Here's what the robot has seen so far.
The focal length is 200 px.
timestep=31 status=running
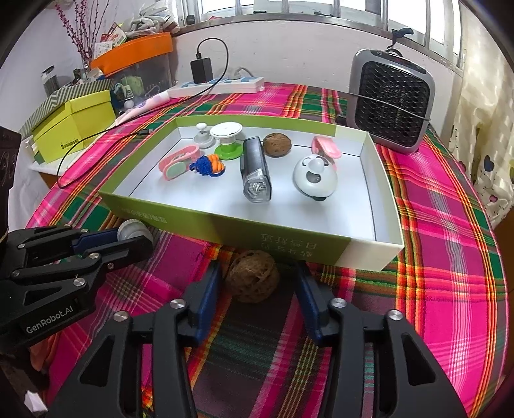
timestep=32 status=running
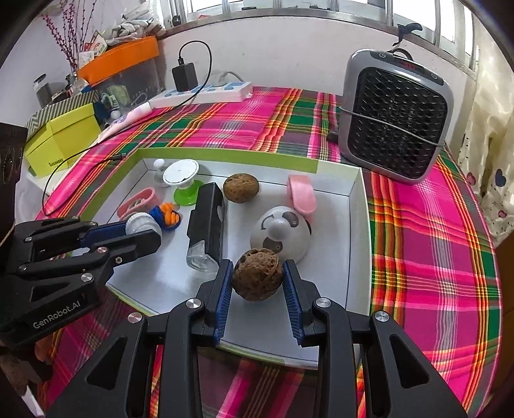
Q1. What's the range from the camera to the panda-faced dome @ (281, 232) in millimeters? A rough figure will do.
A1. around 129 millimetres

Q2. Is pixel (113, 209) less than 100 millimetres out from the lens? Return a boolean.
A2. false

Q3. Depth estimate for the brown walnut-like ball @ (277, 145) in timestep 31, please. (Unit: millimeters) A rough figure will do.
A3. around 185 millimetres

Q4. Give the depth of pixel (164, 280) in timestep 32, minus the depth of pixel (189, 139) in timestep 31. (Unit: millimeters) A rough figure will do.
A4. -110 millimetres

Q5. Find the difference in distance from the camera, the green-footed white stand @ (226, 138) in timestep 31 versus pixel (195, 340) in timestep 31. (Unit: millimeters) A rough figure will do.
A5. around 125 millimetres

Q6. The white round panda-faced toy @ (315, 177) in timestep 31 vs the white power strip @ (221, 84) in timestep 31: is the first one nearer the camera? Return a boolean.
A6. true

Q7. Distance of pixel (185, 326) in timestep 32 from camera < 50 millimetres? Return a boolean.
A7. false

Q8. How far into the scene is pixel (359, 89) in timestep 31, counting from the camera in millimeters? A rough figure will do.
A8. around 183 millimetres

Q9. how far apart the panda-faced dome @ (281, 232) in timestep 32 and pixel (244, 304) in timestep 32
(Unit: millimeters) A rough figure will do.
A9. around 54 millimetres

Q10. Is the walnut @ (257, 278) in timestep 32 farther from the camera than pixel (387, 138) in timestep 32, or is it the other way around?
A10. pixel (387, 138) in timestep 32

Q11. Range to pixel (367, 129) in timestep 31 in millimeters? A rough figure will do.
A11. around 209 millimetres

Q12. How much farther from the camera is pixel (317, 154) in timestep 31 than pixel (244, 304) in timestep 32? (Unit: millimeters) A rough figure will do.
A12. 66 millimetres

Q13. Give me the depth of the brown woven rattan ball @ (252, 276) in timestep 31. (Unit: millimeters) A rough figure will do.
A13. around 101 millimetres

